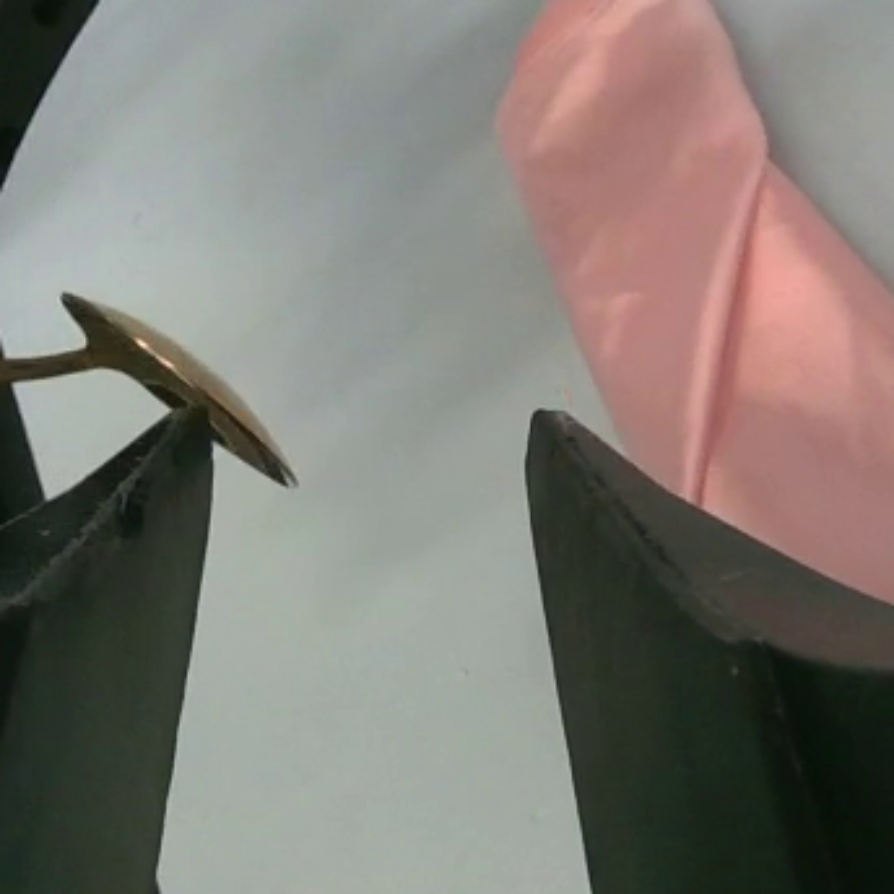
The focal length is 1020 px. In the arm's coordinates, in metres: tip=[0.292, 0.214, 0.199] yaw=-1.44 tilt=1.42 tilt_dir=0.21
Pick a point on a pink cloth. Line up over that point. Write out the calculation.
Pink cloth: pixel (770, 383)
Going straight down, the gripper lands at: (679, 647)
Offset right in the image: about 0.041 m
Offset up in the image: about 0.064 m
Image right, in the arm's axes = (cos(yaw), sin(yaw)) = (cos(-1.44), sin(-1.44)) = (0.130, -0.991)
Image up, in the arm's axes = (-sin(yaw), cos(yaw)) = (0.991, 0.130)
Move = offset right * image right + offset up * image up = 0.041 * (0.130, -0.991) + 0.064 * (0.991, 0.130) = (0.069, -0.032) m
New position = tip + move = (0.292, 0.214) + (0.069, -0.032) = (0.361, 0.182) m
Length of the move = sqrt(0.069^2 + (-0.032)^2) = 0.076 m
Lined up to begin with (within 0.02 m)? 0.076 >= 0.02, so no
